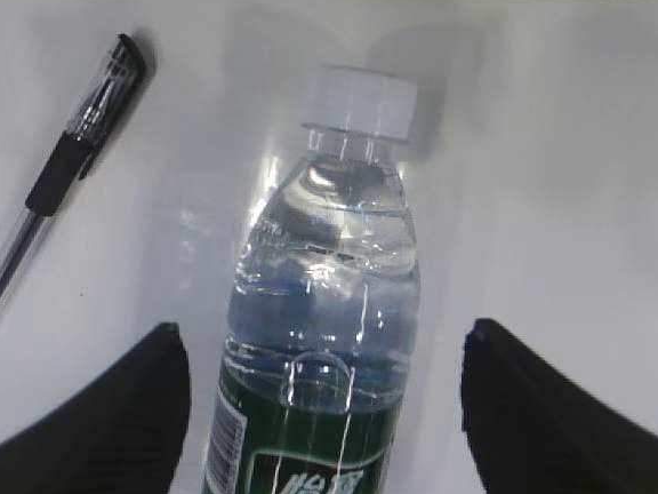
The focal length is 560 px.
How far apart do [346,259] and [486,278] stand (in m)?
0.076

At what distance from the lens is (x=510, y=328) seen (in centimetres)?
21.8

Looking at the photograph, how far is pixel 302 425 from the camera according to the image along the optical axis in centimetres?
16.2

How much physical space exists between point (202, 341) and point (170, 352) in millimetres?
116

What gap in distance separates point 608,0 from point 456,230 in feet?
0.305

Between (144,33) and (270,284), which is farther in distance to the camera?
(144,33)

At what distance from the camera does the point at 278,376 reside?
6.41 inches

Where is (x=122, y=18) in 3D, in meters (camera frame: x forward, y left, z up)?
(0.189, 0.070, 0.078)

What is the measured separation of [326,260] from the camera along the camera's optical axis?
160 mm

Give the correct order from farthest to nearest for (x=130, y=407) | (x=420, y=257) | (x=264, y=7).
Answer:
(x=420, y=257) → (x=264, y=7) → (x=130, y=407)

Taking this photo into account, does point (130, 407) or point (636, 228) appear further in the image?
point (636, 228)

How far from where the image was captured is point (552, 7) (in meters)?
0.189

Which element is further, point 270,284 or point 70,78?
point 70,78

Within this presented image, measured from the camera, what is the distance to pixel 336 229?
16.0cm

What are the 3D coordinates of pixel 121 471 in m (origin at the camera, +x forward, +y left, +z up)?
(0.085, 0.031, -0.033)

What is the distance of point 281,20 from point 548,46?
0.304ft

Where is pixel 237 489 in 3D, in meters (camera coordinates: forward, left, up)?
(0.172, 0.027, -0.072)

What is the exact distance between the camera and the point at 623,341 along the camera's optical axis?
21.9 cm

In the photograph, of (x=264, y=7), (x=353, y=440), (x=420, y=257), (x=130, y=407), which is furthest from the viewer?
(x=420, y=257)

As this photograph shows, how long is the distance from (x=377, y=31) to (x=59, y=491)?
16.8 centimetres

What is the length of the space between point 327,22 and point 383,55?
22 millimetres

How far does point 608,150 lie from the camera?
7.91 inches

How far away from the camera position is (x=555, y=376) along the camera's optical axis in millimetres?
94
